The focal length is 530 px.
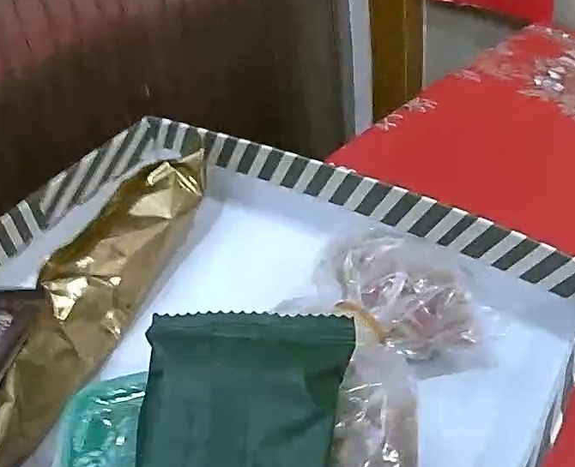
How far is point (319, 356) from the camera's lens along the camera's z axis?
123mm

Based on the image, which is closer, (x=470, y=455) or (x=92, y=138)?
(x=470, y=455)

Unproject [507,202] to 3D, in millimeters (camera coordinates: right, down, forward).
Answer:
(113, -20, 257)

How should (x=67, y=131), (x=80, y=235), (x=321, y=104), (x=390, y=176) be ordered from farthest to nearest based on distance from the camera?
1. (x=321, y=104)
2. (x=67, y=131)
3. (x=390, y=176)
4. (x=80, y=235)

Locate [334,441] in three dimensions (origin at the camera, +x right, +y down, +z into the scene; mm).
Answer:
(12, 49, 119)

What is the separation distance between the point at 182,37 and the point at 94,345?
346 mm

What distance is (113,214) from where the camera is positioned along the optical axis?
0.699ft

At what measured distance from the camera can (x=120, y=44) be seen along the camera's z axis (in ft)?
1.32

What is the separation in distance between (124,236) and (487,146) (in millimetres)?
214

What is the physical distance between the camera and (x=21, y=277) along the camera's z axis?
22.3 centimetres

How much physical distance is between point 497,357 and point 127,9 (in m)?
0.37

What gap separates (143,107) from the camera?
0.45 m

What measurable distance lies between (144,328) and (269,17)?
422 mm

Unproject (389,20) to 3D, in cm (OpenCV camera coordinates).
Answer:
(13.0, -27.1, 61.7)

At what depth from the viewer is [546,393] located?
16.2 centimetres

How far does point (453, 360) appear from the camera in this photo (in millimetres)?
172

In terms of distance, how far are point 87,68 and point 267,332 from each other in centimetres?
34.0

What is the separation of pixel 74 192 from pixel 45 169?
17.6 centimetres

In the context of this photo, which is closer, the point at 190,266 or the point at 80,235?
the point at 80,235

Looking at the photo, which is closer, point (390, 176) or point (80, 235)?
point (80, 235)

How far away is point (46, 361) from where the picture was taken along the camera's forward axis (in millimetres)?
165

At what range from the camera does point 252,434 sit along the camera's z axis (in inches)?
4.35

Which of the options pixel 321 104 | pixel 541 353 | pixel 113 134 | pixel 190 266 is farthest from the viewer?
pixel 321 104
